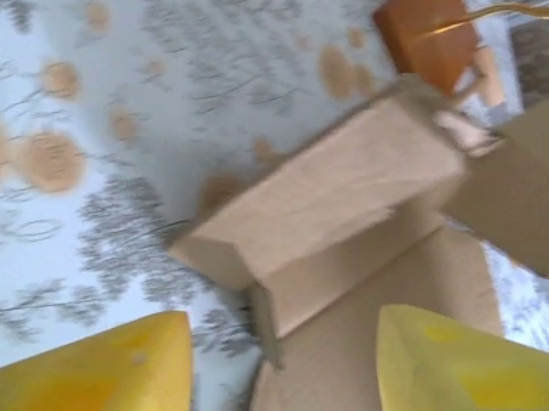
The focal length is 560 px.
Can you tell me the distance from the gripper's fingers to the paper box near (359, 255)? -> 324 millimeters
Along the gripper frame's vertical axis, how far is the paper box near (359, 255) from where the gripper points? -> down 187 millimeters
